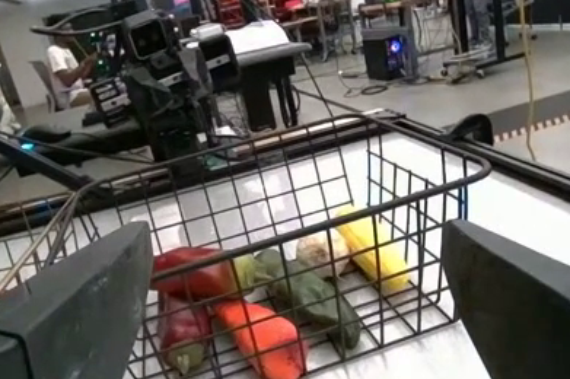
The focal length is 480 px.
- Break down the path from the hand to the orange carrot at (261,337) into its three gripper-frame parts. A rough figure will do.
- 5 mm left; 169 mm down; 164 mm forward
